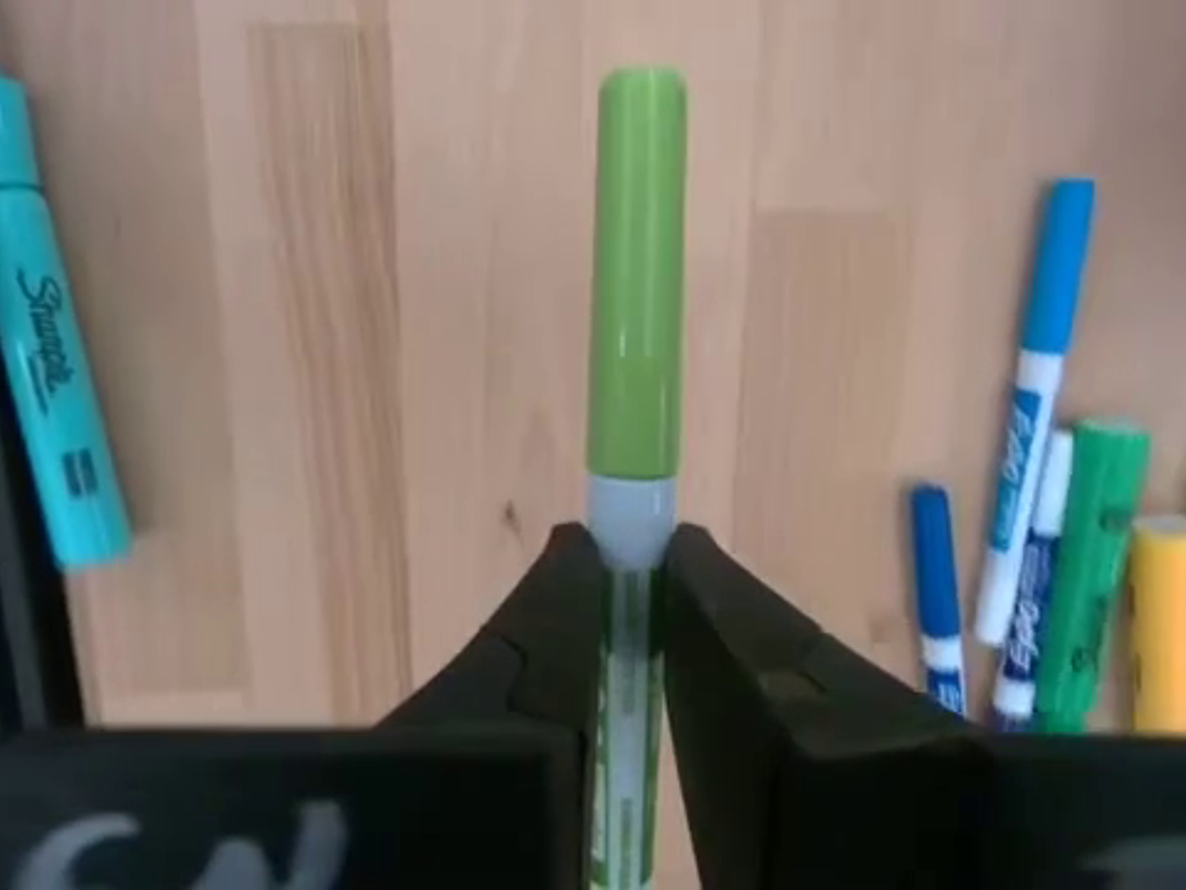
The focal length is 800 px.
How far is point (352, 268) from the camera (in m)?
0.208
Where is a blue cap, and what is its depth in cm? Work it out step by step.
Pixel: (1066, 221)
Edges: (1043, 352), (1076, 178)
Size in pixels = √((1076 - 1043)² + (352 - 178)²) = 177 px
True size ≈ 4.7 cm
Distance from the camera = focal length × true size / size in pixels = 800 × 4.7 / 177 = 21.2 cm
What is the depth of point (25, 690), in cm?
21.3
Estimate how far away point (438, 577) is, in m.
0.222
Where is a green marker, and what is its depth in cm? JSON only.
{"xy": [638, 260], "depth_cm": 9.1}
